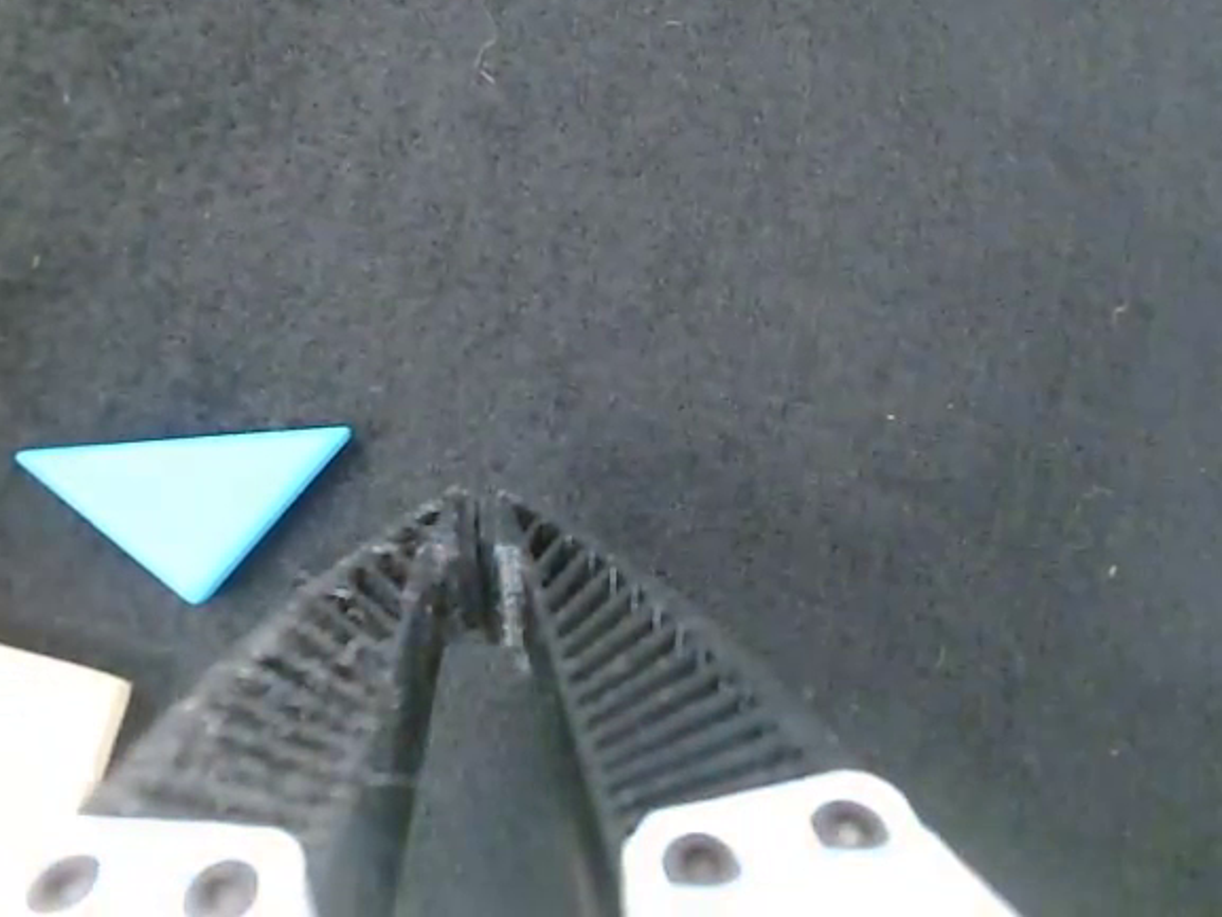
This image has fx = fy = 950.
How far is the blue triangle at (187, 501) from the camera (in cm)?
14.1
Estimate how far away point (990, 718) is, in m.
0.166
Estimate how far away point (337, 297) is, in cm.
15.8
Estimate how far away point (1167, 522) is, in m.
0.177
